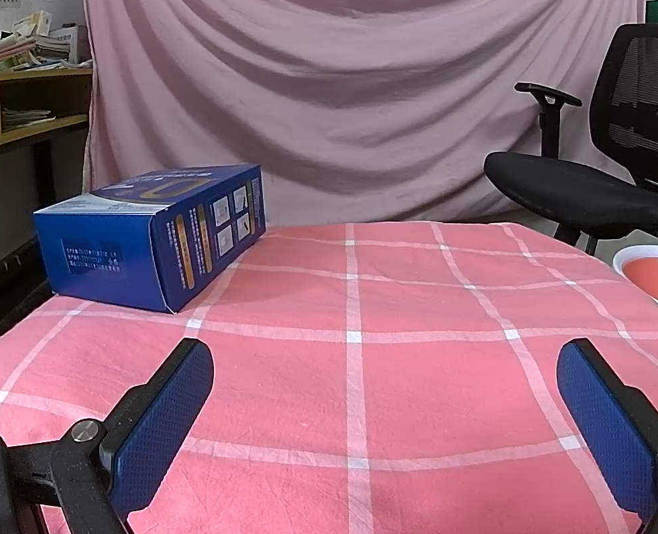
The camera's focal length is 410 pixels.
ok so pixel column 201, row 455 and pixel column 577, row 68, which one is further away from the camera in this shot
Pixel column 577, row 68.
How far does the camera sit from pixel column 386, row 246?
44.4 cm.
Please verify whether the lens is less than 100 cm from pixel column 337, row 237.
Yes.
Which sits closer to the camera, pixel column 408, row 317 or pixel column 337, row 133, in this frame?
Pixel column 408, row 317.
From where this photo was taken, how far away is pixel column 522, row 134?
111.0 cm.
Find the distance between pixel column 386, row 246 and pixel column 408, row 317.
16.8 cm.
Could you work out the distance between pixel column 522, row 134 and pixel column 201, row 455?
124.0 cm.
